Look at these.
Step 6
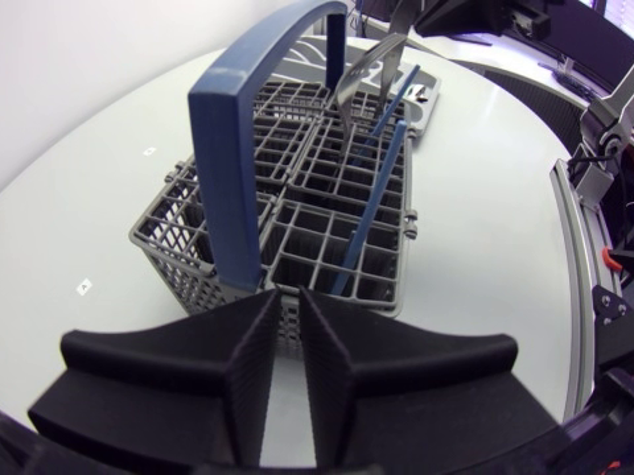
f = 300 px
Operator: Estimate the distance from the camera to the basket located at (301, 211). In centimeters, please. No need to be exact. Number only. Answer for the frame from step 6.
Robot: 16
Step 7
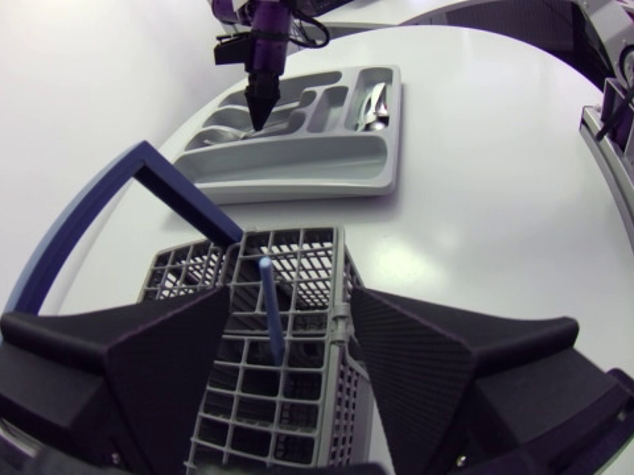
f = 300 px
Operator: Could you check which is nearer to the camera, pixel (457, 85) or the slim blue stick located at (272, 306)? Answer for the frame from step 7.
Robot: slim blue stick located at (272, 306)
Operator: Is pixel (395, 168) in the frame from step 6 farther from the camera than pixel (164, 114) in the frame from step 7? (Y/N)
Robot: N
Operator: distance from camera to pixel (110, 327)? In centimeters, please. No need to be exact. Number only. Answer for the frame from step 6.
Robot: 22
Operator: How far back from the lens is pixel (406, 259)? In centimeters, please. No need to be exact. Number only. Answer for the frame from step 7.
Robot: 27
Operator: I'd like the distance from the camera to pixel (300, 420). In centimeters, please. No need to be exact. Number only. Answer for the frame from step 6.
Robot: 20
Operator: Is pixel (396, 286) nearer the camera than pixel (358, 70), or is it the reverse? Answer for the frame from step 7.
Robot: pixel (396, 286)
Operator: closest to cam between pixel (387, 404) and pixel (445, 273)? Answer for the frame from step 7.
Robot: pixel (387, 404)
